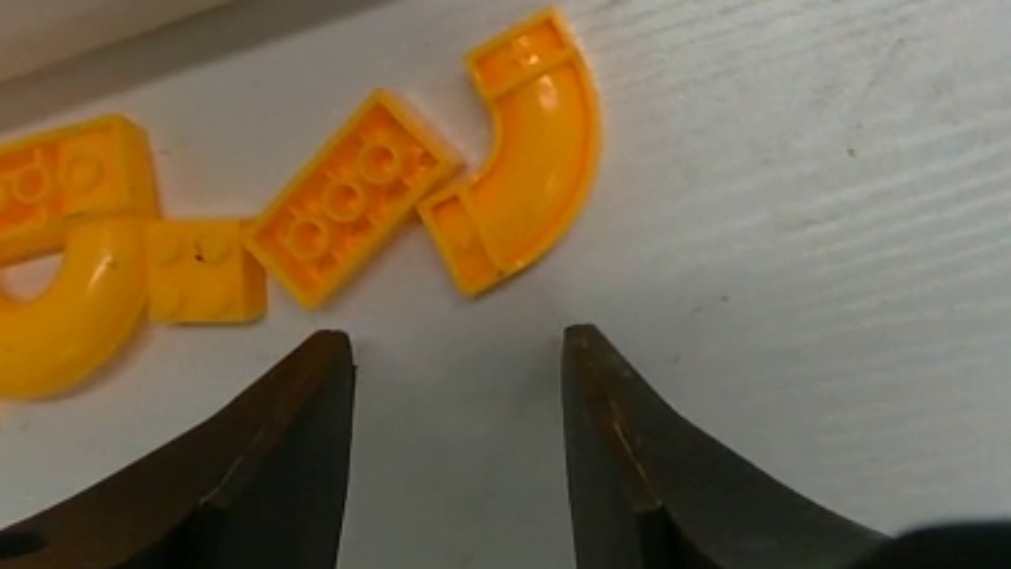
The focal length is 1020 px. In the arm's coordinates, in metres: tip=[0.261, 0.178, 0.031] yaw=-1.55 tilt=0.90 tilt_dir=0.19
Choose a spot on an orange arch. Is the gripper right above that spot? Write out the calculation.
Orange arch: at (24, 312)
Going straight down, the gripper lands at: (470, 343)
Error right in the image ≈ -0.069 m
Error up in the image ≈ 0.005 m
Image right, in the arm's axes = (cos(yaw), sin(yaw)) = (cos(-1.55), sin(-1.55)) = (0.021, -1.000)
Image up, in the arm's axes = (-sin(yaw), cos(yaw)) = (1.000, 0.021)
Move = error right · image right + error up · image up = -0.069 · (0.021, -1.000) + 0.005 · (1.000, 0.021) = (0.004, 0.069) m
Goal = tip + move = (0.261, 0.178) + (0.004, 0.069) = (0.265, 0.247) m
Length of the move = √(0.004² + 0.069²) = 0.069 m
Lined up (within 0.02 m)? 0.069 ≥ 0.02, so no
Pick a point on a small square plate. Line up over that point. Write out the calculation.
Small square plate: at (207, 274)
Going straight down, the gripper lands at: (470, 343)
Error right in the image ≈ -0.039 m
Error up in the image ≈ 0.011 m
Image right, in the arm's axes = (cos(yaw), sin(yaw)) = (cos(-1.55), sin(-1.55)) = (0.021, -1.000)
Image up, in the arm's axes = (-sin(yaw), cos(yaw)) = (1.000, 0.021)
Move = error right · image right + error up · image up = -0.039 · (0.021, -1.000) + 0.011 · (1.000, 0.021) = (0.010, 0.039) m
Goal = tip + move = (0.261, 0.178) + (0.010, 0.039) = (0.271, 0.217) m
Length of the move = √(0.010² + 0.039²) = 0.040 m
Lined up already (within 0.02 m)? 0.040 ≥ 0.02, so no
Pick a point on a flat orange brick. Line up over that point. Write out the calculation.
Flat orange brick: at (351, 196)
Going straight down, the gripper lands at: (470, 343)
Error right in the image ≈ -0.017 m
Error up in the image ≈ 0.022 m
Image right, in the arm's axes = (cos(yaw), sin(yaw)) = (cos(-1.55), sin(-1.55)) = (0.021, -1.000)
Image up, in the arm's axes = (-sin(yaw), cos(yaw)) = (1.000, 0.021)
Move = error right · image right + error up · image up = -0.017 · (0.021, -1.000) + 0.022 · (1.000, 0.021) = (0.022, 0.017) m
Goal = tip + move = (0.261, 0.178) + (0.022, 0.017) = (0.283, 0.195) m
Length of the move = √(0.022² + 0.017²) = 0.028 m
Lined up already (within 0.02 m)? 0.028 ≥ 0.02, so no
